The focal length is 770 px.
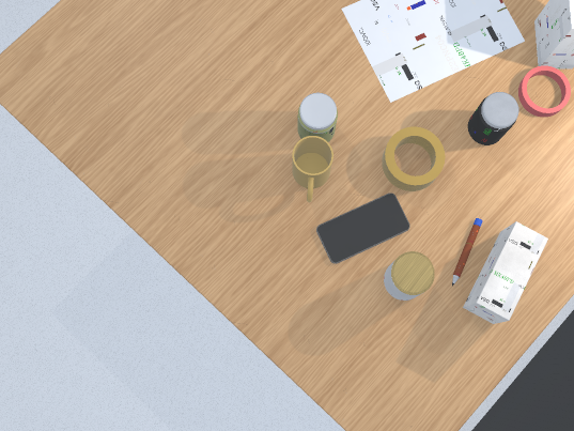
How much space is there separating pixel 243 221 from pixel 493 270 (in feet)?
1.486

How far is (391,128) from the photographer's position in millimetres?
1437

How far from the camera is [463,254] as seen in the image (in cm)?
137.8

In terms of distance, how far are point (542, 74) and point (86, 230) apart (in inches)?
51.54

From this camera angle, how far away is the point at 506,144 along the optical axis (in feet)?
4.694

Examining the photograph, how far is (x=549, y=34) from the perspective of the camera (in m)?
1.392

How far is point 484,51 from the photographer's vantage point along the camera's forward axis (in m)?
1.467

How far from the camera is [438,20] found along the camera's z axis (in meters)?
1.480

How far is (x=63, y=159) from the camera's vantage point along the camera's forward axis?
1426 mm

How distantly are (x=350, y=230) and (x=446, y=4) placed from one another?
0.490m

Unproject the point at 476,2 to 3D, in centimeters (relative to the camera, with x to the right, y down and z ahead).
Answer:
(37.1, -41.7, 148.7)

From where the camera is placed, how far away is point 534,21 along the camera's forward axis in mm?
1476

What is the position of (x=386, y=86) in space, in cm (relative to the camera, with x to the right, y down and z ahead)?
(18.9, -24.6, 145.3)

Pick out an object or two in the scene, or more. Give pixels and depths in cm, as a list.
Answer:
- jar (317,117): 132.7 cm
- box (572,21): 128.7 cm
- marker (466,249): 137.8 cm
